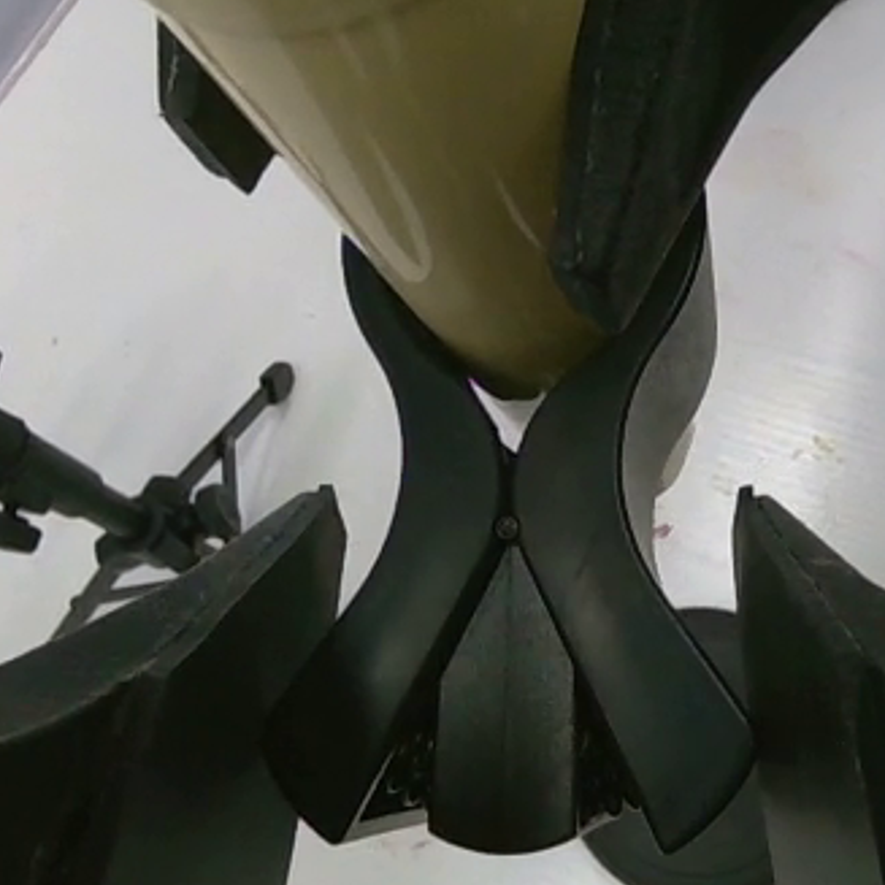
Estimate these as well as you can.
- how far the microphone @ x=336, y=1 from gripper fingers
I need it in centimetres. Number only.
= 9.2
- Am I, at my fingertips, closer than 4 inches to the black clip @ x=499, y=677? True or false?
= True.
